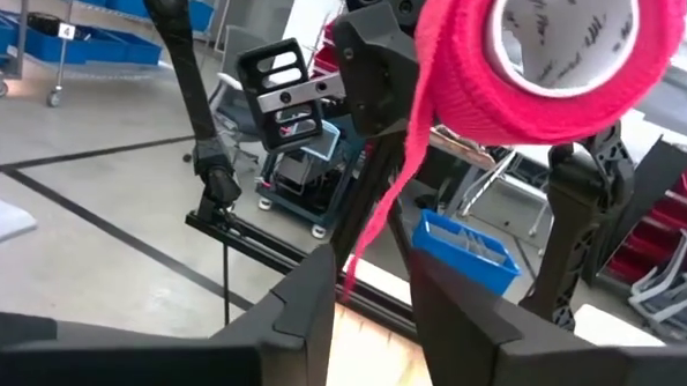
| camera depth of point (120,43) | 11.2 ft. |
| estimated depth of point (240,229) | 2.3 ft. |
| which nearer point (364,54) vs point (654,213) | Point (364,54). |
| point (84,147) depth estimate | 8.2 ft. |
